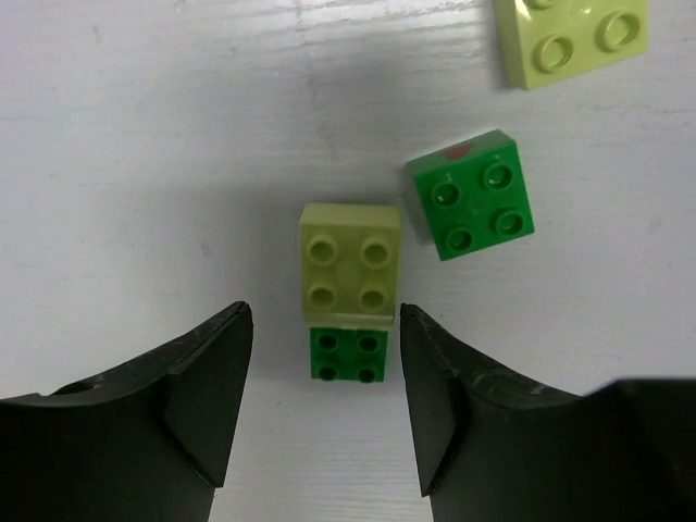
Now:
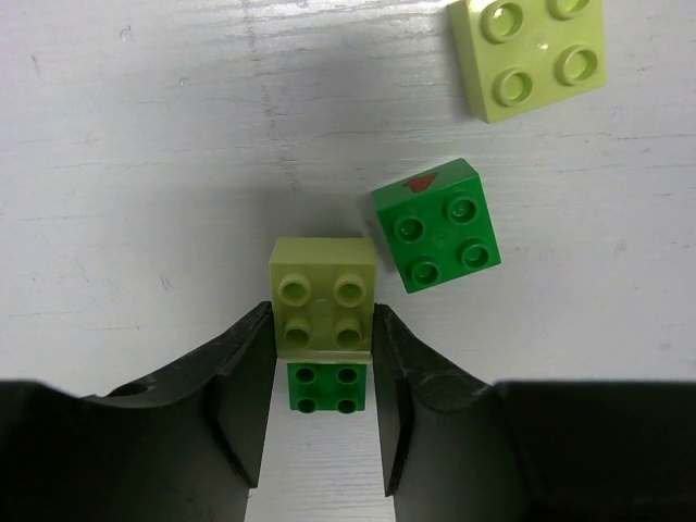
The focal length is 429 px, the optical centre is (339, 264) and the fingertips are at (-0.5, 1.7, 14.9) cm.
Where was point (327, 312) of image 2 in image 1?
[352, 273]
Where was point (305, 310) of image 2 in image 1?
[331, 271]
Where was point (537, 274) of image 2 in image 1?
[570, 248]
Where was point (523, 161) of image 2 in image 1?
[559, 133]
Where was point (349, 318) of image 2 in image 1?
[374, 279]
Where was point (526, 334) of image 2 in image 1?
[557, 310]
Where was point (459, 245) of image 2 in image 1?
[494, 212]
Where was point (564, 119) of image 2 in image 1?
[603, 90]
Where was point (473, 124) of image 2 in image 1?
[511, 95]
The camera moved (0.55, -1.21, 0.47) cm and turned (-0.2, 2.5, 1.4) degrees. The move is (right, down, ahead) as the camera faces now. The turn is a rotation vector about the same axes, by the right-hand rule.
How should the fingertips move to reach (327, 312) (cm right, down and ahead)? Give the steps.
Match in image 1: (352, 273)
Lens distortion: small
With the camera's turn undone = (352, 273) rotated by (0.2, -2.5, -1.4) degrees = (333, 271)
Shift in y = 271 − 312 = -41 px
Pixels from centre = 271 − 264 = 7 px
Depth = (focal length × move down − pixels from centre × move ahead) / shift = (429 × (-1.21) − 7 × 0.47) / (-41) = (-519.09 − 3.29) / (-41) = -522.38 / (-41) = 12.7 cm
Right of the camera = (x − centre x) × depth / focal length = (327 − 339) × 12.7 / 429 = -0.4 cm
Down from the camera = (y − centre y) × depth / focal length = (312 − 264) × 12.7 / 429 = 1.4 cm
Offset = (right, down, depth) − fingertips = (-0.4, 1.4, 12.7) − (-0.5, 1.7, 14.9) = (0.1, -0.3, -2.2) cm
Between the fingers? no
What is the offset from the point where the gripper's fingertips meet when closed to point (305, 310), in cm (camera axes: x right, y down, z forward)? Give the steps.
Match in image 1: (331, 271)
Lens distortion: small
With the camera's turn undone = (331, 271) rotated by (0.2, -2.5, -1.4) degrees = (312, 270)
Shift in y = 270 − 310 = -40 px
Pixels from centre = 270 − 264 = 6 px
Depth = (focal length × move down − pixels from centre × move ahead) / shift = (429 × (-1.21) − 6 × 0.47) / (-40) = (-519.09 − 2.82) / (-40) = -521.91 / (-40) = 13.0 cm
Right of the camera = (x − centre x) × depth / focal length = (305 − 339) × 13.0 / 429 = -1.0 cm
Down from the camera = (y − centre y) × depth / focal length = (310 − 264) × 13.0 / 429 = 1.4 cm
Offset = (right, down, depth) − fingertips = (-1.0, 1.4, 13.0) − (-0.5, 1.7, 14.9) = (-0.5, -0.3, -1.9) cm
Between the fingers? maybe
